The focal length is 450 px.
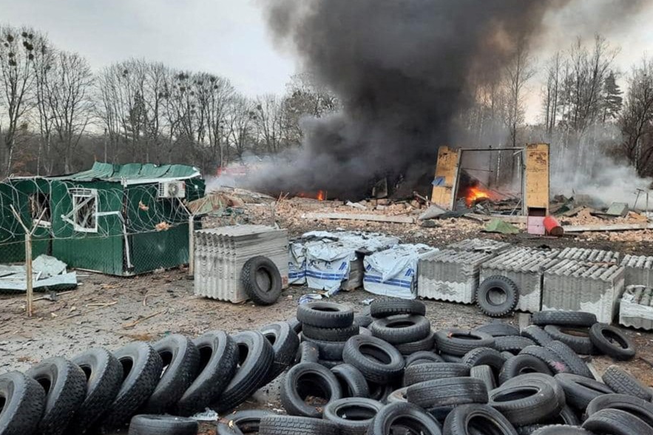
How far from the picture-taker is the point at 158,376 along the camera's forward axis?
13.2ft

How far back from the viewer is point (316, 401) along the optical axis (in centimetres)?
448

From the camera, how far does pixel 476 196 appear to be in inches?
937

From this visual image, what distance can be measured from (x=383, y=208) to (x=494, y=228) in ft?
23.7

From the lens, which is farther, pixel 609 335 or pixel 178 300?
pixel 178 300

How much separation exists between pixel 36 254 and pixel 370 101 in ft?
69.0

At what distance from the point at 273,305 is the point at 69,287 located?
13.9 feet

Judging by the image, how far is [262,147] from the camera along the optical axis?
51.1 m

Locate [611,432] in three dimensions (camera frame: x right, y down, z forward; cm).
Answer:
(183, 138, 292)

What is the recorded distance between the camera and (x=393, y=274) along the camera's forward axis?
837cm

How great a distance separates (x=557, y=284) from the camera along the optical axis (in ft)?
22.8

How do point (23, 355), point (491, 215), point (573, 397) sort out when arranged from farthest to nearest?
point (491, 215), point (23, 355), point (573, 397)

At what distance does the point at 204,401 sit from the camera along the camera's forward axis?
13.2 feet

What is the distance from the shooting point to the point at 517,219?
17.5 meters

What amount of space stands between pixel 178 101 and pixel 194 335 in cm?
4567

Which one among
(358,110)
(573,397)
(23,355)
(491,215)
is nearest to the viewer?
(573,397)

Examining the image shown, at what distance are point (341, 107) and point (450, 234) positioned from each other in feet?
68.6

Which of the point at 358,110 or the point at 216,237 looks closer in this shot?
the point at 216,237

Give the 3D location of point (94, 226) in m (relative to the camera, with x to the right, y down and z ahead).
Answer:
(-5.16, 0.20, 10.04)

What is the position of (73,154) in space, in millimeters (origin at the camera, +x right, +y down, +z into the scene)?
(-24504, -6071, 43669)

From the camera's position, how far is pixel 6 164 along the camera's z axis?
3749 cm

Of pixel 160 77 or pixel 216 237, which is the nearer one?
pixel 216 237

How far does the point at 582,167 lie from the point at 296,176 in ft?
66.9
